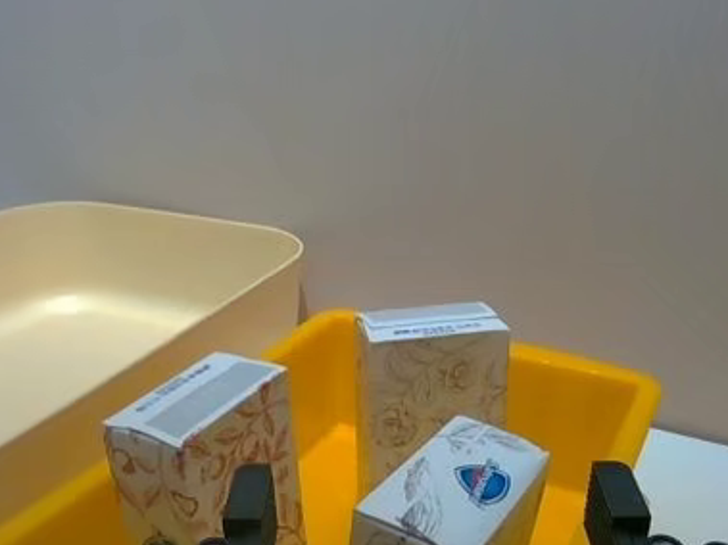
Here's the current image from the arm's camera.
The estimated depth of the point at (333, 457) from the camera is 0.398m.
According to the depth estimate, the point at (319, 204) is 0.502m from the camera.
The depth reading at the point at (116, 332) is 0.548m.
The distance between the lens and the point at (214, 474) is 0.248m.
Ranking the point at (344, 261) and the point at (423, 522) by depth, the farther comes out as the point at (344, 261).
